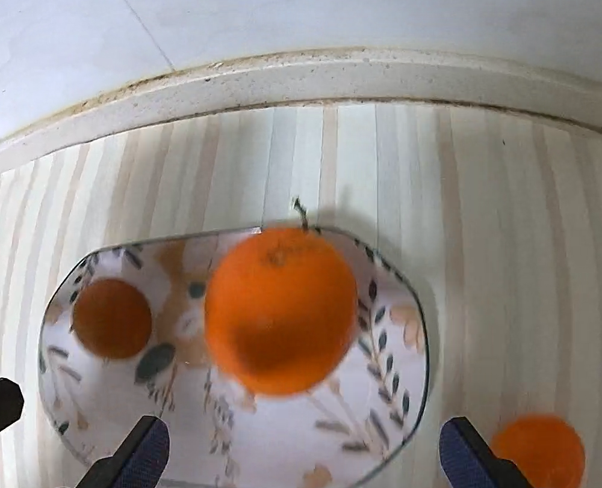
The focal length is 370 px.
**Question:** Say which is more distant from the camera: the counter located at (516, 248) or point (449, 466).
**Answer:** The farther one is the counter located at (516, 248).

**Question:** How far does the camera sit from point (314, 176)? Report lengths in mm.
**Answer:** Somewhere near 259 millimetres.

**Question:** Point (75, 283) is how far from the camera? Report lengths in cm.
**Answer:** Depth: 24.1 centimetres.

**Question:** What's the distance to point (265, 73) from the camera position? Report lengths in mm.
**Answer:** Roughly 253 millimetres from the viewpoint.

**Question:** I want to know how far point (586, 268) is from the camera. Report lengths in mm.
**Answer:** Approximately 206 millimetres.

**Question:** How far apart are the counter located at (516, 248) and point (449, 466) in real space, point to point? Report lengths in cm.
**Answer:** Close to 17.7 centimetres.

